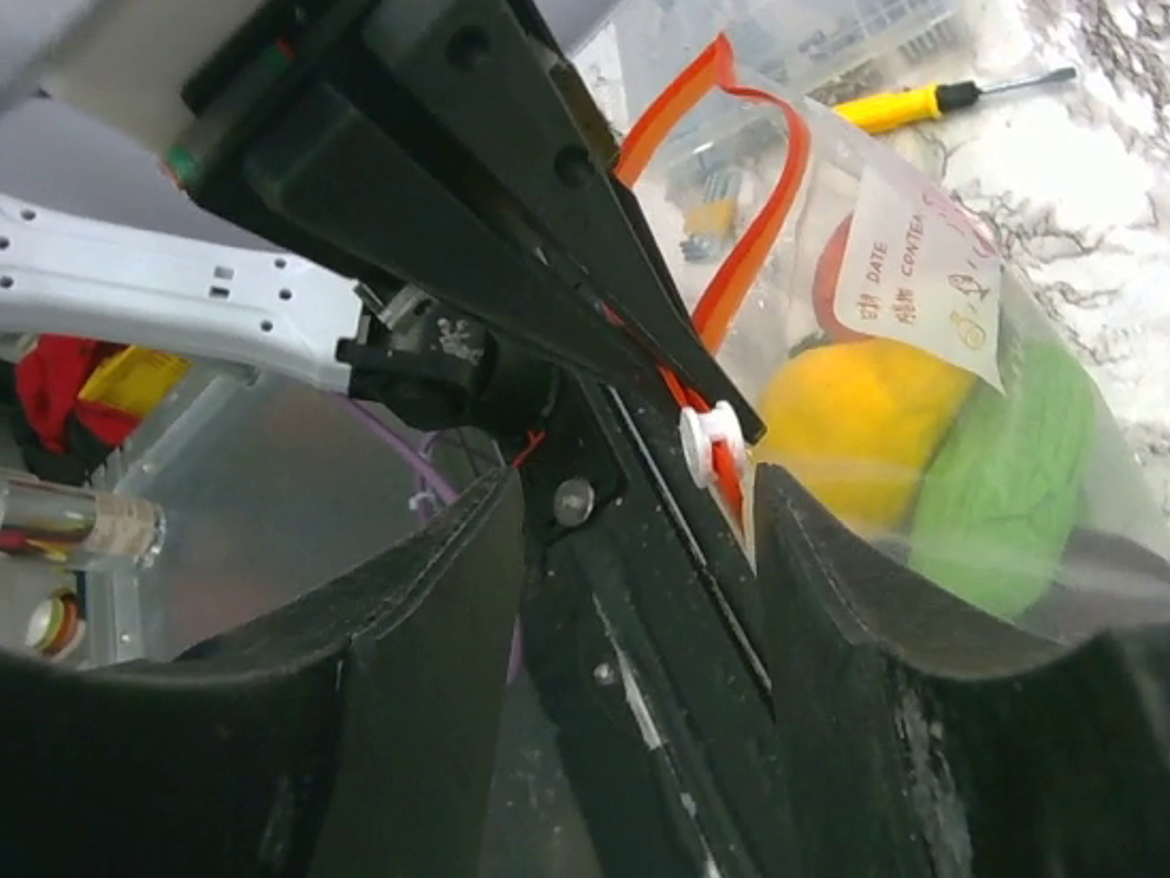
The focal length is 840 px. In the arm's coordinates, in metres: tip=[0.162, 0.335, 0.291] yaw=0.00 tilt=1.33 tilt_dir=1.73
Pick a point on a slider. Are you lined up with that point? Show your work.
Slider: at (715, 431)
Spot straight below the gripper: (996, 626)
Error right in the image ≈ -0.006 m
Error up in the image ≈ 0.022 m
Image right, in the arm's axes = (cos(yaw), sin(yaw)) = (cos(0.00), sin(0.00)) = (1.000, 0.000)
Image up, in the arm's axes = (-sin(yaw), cos(yaw)) = (0.000, 1.000)
Move = error right × image right + error up × image up = -0.006 × (1.000, 0.000) + 0.022 × (0.000, 1.000) = (-0.006, 0.022) m
New position = tip + move = (0.162, 0.335) + (-0.006, 0.022) = (0.156, 0.357) m
Length of the move = √((-0.006)² + 0.022²) = 0.023 m
Lined up (within 0.02 m)? 0.023 ≥ 0.02, so no
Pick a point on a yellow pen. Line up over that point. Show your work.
Yellow pen: at (923, 105)
Spot straight below the gripper: (996, 626)
Error right in the image ≈ 0.009 m (measured in the arm's xy plane; from this camera angle, the point appears left of the landing spot)
Error up in the image ≈ 0.266 m
Image right, in the arm's axes = (cos(yaw), sin(yaw)) = (cos(0.00), sin(0.00)) = (1.000, 0.000)
Image up, in the arm's axes = (-sin(yaw), cos(yaw)) = (0.000, 1.000)
Move = error right × image right + error up × image up = 0.009 × (1.000, 0.000) + 0.266 × (0.000, 1.000) = (0.009, 0.266) m
New position = tip + move = (0.162, 0.335) + (0.009, 0.266) = (0.171, 0.601) m
Length of the move = √(0.009² + 0.266²) = 0.266 m
Lined up before the move (within 0.02 m)? 0.266 ≥ 0.02, so no
